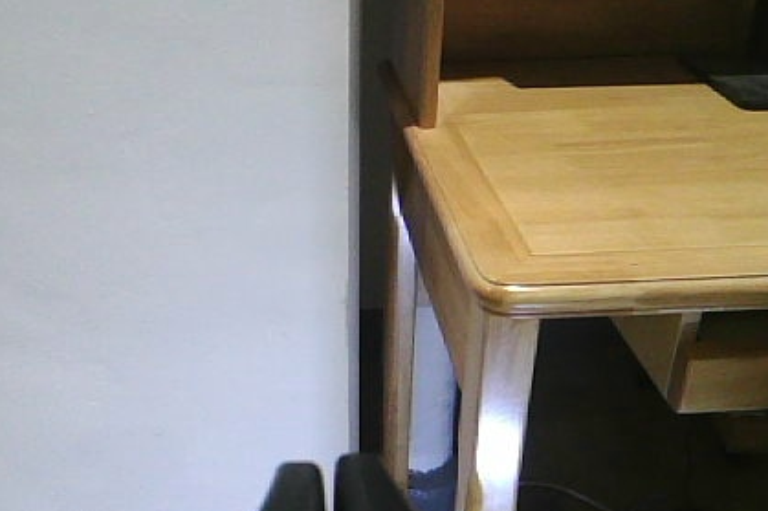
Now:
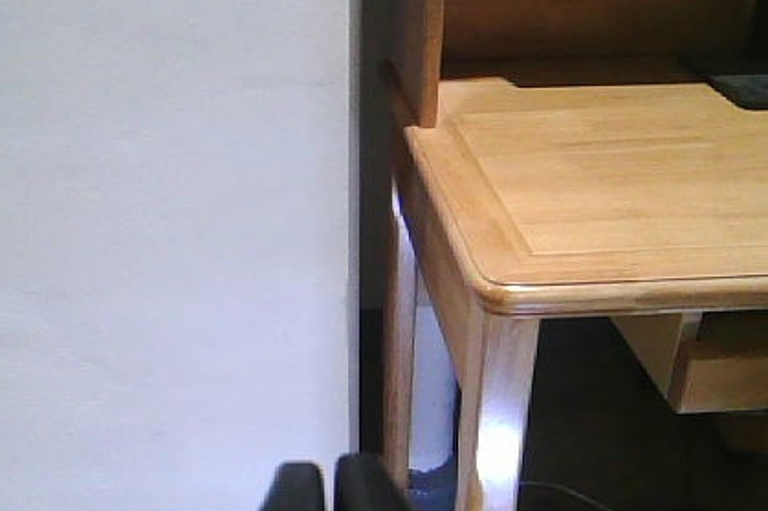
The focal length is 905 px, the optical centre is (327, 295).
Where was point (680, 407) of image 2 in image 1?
[680, 407]
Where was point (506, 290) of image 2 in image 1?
[506, 290]
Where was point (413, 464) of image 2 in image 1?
[413, 464]
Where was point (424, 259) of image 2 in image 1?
[424, 259]
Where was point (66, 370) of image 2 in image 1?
[67, 371]
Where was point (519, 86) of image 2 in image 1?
[519, 87]
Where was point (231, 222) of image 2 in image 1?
[231, 223]
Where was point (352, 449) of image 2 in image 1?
[352, 450]
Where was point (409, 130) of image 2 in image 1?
[409, 131]
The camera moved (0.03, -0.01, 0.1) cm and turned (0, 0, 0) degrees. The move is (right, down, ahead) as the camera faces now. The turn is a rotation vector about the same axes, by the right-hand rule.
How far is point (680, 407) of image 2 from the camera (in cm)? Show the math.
In image 1: (680, 407)
Lens distortion: small
Without the rotation = (680, 407) rotated by (0, 0, 0) degrees = (680, 407)
Disparity in x = 680 - 680 = 0 px, too small to triangulate
Depth ~ 63.6 cm
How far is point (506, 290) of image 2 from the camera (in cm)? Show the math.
In image 1: (506, 290)
Lens distortion: small
Without the rotation = (506, 290) rotated by (0, 0, 0) degrees = (506, 290)
Disparity in x = 506 - 506 = 0 px, too small to triangulate
Depth ~ 57.7 cm
